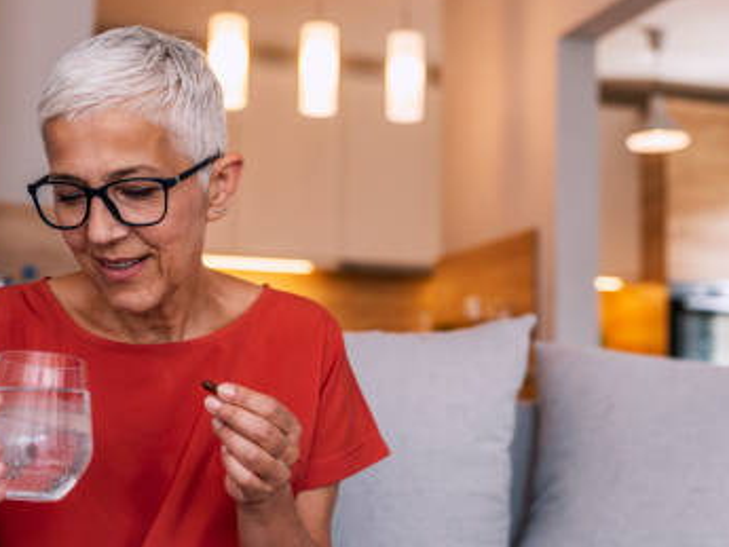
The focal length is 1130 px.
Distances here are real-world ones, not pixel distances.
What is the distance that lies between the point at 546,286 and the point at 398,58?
3.64 feet

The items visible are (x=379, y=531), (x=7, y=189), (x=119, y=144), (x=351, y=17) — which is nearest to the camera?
(x=119, y=144)

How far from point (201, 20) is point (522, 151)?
7.40 feet

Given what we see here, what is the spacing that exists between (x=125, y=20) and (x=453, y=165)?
200 cm

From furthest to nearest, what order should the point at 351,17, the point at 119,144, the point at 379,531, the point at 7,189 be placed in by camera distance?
the point at 351,17, the point at 7,189, the point at 379,531, the point at 119,144

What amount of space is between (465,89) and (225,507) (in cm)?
454

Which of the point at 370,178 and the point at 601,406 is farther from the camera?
the point at 370,178

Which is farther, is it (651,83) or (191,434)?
(651,83)

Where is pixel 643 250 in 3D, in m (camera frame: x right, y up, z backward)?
(1.69, 0.14, -6.80)

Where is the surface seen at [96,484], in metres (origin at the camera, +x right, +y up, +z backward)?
(-0.29, -0.23, -1.20)

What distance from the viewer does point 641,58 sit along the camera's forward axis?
21.4 ft

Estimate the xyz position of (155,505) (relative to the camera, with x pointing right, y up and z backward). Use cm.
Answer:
(-23, -25, -121)

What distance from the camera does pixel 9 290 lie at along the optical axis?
1.28 m

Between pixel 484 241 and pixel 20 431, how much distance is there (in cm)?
455

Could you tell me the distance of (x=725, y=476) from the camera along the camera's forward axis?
1.70 metres

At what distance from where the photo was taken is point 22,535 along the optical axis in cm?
119

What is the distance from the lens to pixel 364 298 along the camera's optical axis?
6.78 meters

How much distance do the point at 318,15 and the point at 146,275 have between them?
202 inches

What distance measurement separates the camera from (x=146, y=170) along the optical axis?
1.15 m

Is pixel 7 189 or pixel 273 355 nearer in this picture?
pixel 273 355

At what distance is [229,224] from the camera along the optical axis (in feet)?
20.5

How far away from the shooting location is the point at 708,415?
1.76 m

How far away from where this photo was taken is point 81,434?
0.90 m
